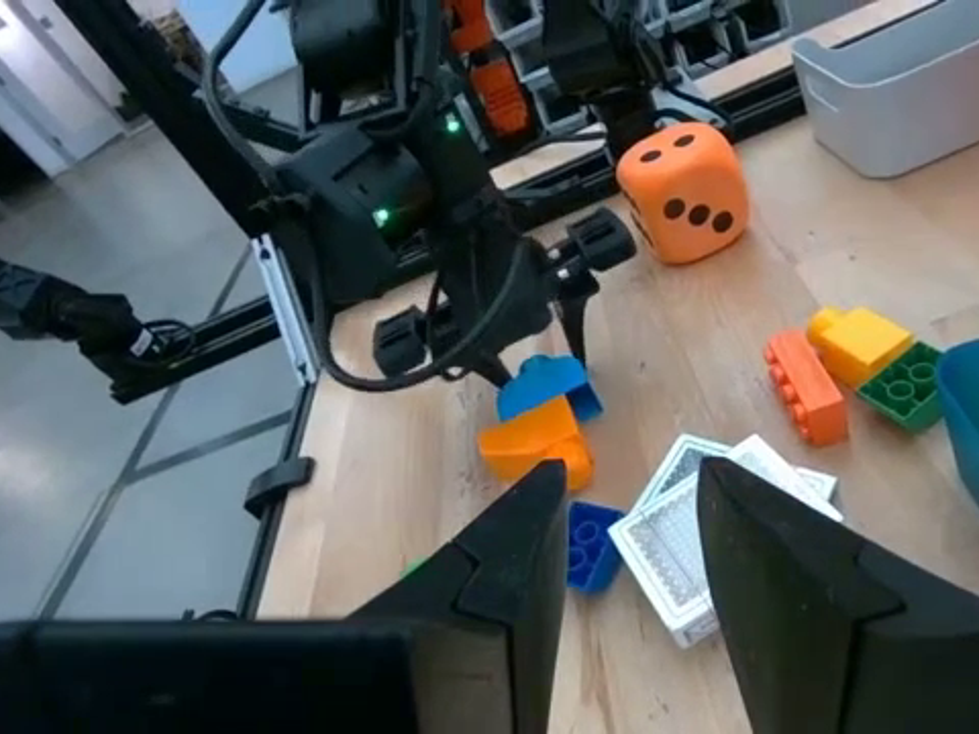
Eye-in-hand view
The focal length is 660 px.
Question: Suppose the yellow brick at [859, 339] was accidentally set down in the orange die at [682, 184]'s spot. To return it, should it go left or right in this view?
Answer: right

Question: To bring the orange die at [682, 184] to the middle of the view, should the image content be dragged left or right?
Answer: left

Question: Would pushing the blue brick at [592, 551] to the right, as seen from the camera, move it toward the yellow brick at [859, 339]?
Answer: yes

